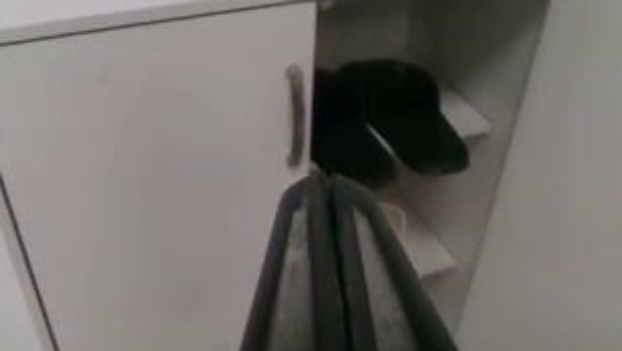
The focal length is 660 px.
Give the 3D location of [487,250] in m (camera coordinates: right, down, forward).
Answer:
(0.193, 0.084, 0.742)

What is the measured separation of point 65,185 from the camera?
0.457 metres

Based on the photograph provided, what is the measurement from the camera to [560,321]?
705 millimetres

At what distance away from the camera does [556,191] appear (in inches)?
25.57

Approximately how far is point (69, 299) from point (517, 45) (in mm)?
465

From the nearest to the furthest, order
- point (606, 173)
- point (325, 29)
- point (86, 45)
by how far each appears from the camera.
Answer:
point (86, 45), point (606, 173), point (325, 29)

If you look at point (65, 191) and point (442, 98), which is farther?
point (442, 98)

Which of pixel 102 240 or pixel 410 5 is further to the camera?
pixel 410 5

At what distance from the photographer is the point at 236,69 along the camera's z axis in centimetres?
46.6

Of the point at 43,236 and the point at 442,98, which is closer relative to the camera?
the point at 43,236

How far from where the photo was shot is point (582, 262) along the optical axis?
65.7 centimetres

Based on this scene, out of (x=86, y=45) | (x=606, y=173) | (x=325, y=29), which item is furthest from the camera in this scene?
(x=325, y=29)

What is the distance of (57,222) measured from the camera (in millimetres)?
471

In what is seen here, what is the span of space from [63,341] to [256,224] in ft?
0.624

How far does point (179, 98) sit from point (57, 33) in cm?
9.2

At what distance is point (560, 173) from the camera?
2.100 feet

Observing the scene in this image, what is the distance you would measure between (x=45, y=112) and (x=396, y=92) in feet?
1.290

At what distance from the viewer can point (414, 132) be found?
671mm

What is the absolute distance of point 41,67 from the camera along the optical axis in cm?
40.5

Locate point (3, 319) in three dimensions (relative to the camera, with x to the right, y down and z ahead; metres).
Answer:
(-0.411, 0.192, 0.852)

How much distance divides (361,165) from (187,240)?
0.182 m

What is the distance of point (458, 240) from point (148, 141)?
18.56 inches

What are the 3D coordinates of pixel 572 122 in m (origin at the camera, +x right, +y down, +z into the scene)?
(0.231, -0.046, 0.609)
